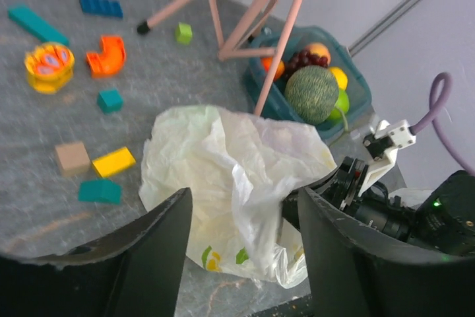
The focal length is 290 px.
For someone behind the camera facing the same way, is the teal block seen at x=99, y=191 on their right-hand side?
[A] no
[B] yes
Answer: A
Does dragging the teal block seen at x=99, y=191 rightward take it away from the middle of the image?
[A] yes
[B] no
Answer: B
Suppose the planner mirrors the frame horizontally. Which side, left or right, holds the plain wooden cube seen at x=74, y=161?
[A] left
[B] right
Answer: B
